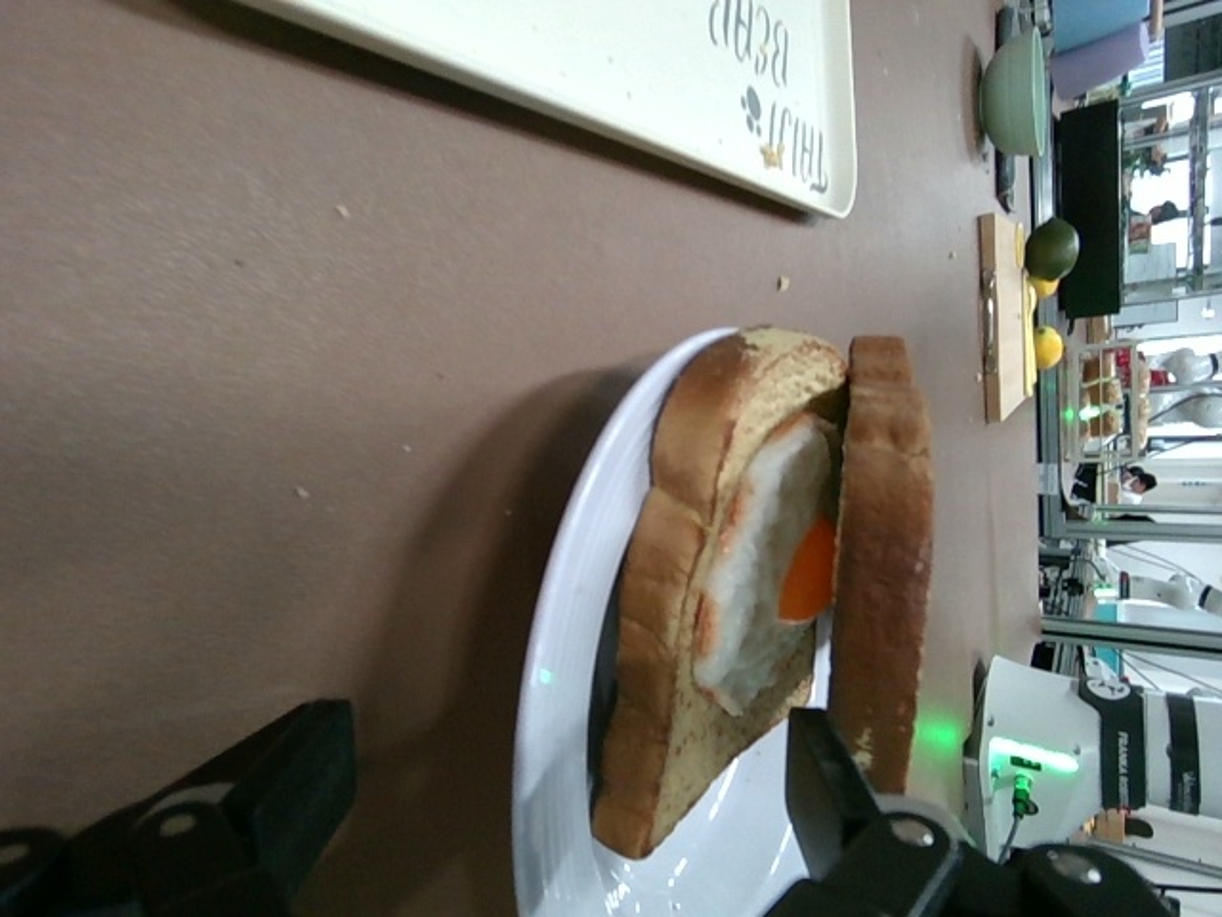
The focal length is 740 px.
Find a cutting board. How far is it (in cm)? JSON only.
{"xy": [1007, 310], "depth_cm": 90.4}
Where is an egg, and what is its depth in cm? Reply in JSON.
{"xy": [770, 572], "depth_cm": 20.2}
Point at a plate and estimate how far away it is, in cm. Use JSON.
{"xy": [732, 854], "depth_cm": 25.0}
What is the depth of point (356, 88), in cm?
15.3
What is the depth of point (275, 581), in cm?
13.7
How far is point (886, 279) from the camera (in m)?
0.497
